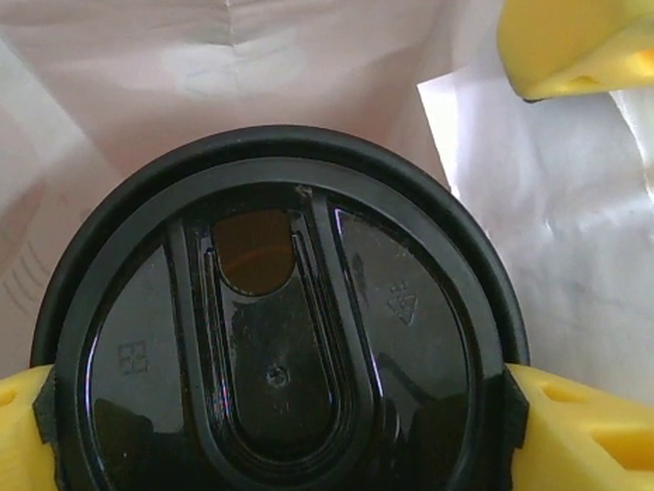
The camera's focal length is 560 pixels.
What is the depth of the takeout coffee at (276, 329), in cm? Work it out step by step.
True span ≈ 8.1 cm
Edges: (37, 329), (522, 329)
Apparent span = 522 - 37 = 485 px
Distance from the camera = focal length × true span / apparent span = 560 × 8.1 / 485 = 9.4 cm
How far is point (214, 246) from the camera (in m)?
0.094
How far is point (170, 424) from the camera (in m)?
0.085
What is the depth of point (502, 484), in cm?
8.5
